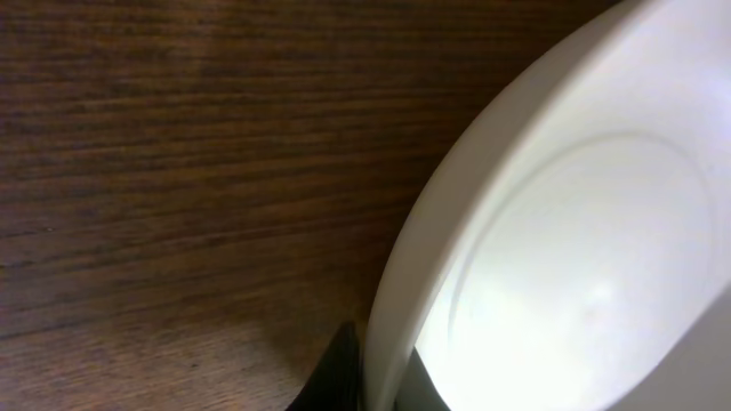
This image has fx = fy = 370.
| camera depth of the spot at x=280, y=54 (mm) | 81 |
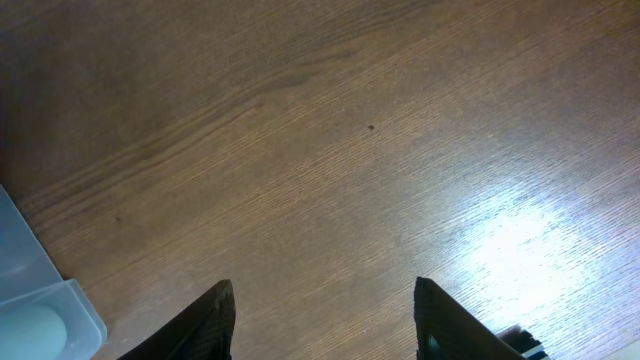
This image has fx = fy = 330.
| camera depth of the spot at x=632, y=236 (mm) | 308 |
